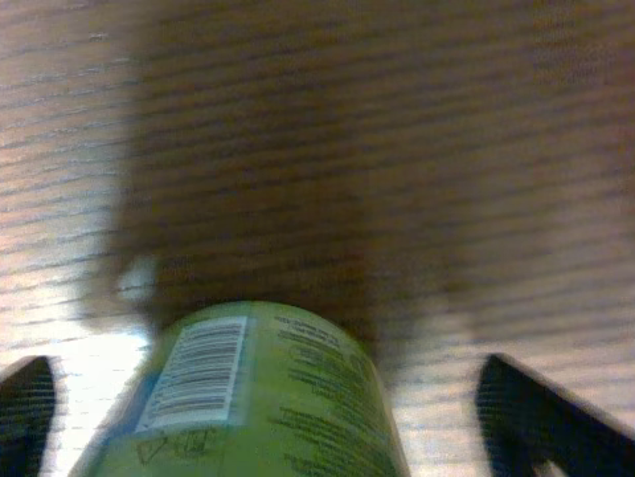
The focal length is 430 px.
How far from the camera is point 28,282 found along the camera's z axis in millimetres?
104

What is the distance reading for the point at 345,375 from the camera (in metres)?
0.09

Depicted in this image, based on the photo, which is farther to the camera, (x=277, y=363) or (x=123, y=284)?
(x=123, y=284)

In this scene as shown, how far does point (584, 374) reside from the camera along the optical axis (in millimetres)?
117

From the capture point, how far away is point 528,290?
0.11 metres

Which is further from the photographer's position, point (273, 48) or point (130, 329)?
point (130, 329)

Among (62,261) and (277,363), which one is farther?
(62,261)

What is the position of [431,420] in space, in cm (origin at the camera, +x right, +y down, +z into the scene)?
(3.1, 5.0, 12.1)

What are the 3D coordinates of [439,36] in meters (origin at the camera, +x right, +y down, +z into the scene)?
(0.025, -0.041, 0.090)

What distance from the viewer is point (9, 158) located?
0.308 feet

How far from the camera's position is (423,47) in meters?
0.09

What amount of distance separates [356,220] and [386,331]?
3.1cm

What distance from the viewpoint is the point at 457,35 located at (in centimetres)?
9.0

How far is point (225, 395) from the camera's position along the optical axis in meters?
0.07

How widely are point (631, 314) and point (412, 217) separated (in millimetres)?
60

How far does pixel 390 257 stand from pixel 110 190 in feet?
0.23

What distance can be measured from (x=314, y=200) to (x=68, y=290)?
68mm
